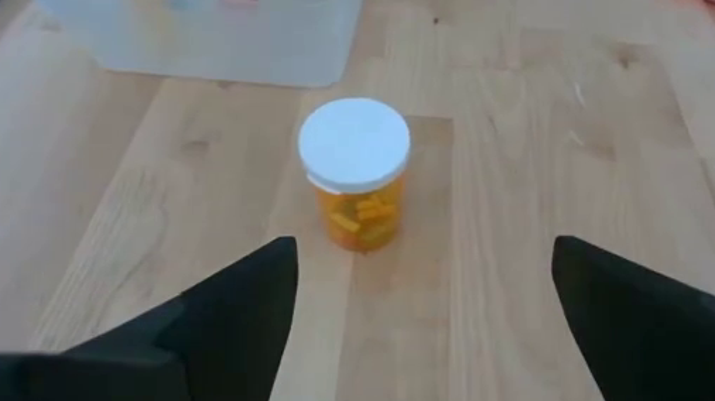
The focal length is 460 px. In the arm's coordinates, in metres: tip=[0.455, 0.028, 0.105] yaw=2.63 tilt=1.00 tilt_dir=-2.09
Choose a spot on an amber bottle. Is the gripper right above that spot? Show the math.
Amber bottle: pixel (353, 189)
Spot straight below the gripper: (412, 376)
Error right in the image ≈ -0.023 m
Error up in the image ≈ 0.053 m
Image right, in the arm's axes = (cos(yaw), sin(yaw)) = (cos(2.63), sin(2.63)) = (-0.872, 0.490)
Image up, in the arm's axes = (-sin(yaw), cos(yaw)) = (-0.490, -0.872)
Move = error right * image right + error up * image up = -0.023 * (-0.872, 0.490) + 0.053 * (-0.490, -0.872) = (-0.006, -0.057) m
Target = tip + move = (0.455, 0.028) + (-0.006, -0.057) = (0.449, -0.029) m
Length of the move = sqrt((-0.006)^2 + (-0.057)^2) = 0.057 m
Lined up (within 0.02 m)? 0.057 >= 0.02, so no
